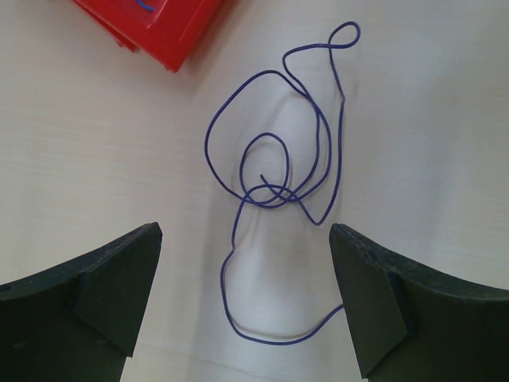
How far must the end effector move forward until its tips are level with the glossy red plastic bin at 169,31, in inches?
The glossy red plastic bin at 169,31: 4.3 in.

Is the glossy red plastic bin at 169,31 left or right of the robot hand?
left

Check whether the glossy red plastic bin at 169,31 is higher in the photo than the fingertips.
Yes.

